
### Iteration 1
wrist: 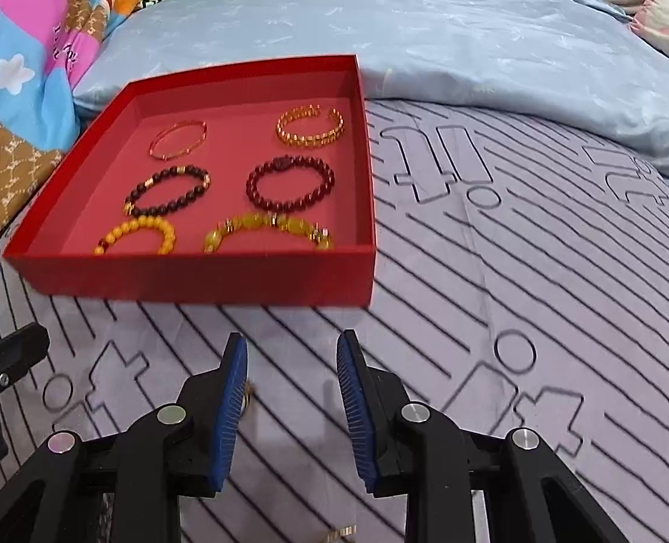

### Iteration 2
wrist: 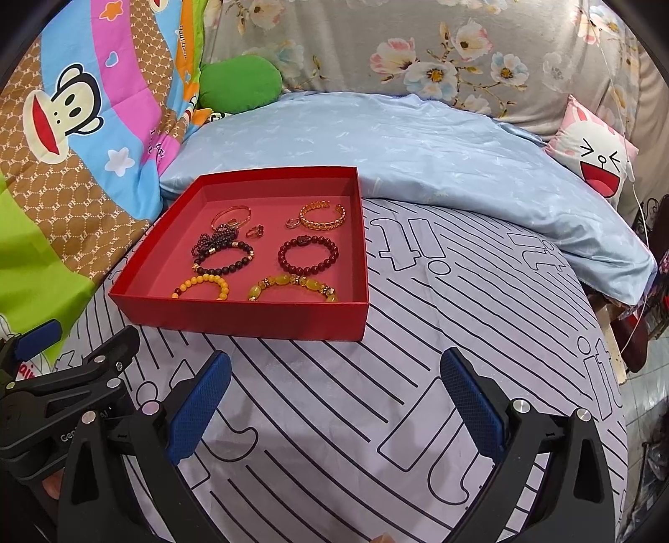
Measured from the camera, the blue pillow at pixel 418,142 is 470 mm away.
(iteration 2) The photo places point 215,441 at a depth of 146 mm.
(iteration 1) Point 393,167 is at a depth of 273 mm.
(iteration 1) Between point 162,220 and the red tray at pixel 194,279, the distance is 86 mm.
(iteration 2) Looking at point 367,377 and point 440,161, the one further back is point 440,161.
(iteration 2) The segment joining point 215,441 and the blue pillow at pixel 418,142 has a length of 582 mm.
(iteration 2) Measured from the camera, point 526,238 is 313 mm away.
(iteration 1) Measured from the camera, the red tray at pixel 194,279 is 183 mm away.
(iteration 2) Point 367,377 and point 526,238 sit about 324 mm from each other.
